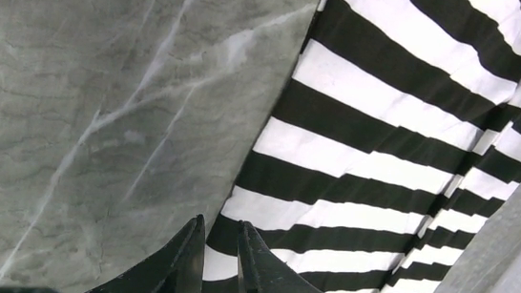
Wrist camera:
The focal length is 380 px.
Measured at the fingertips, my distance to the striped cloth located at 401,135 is fourteen centimetres.
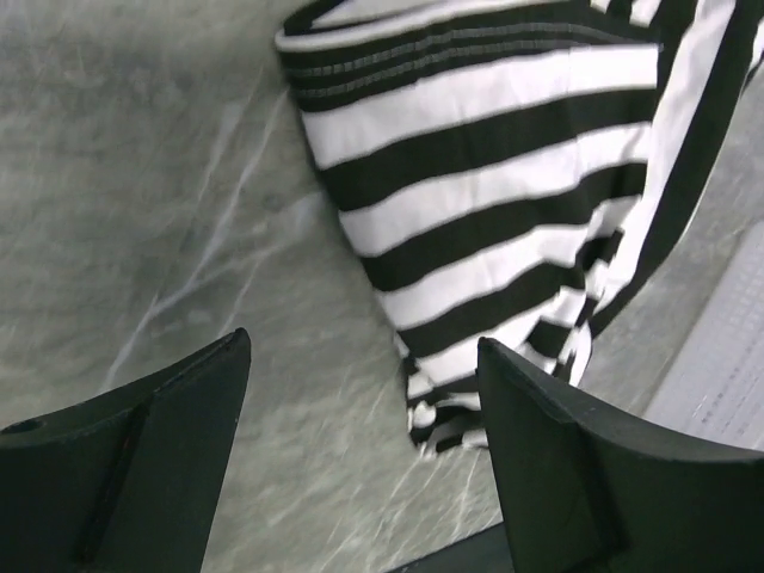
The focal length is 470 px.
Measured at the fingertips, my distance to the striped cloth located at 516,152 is ten centimetres.
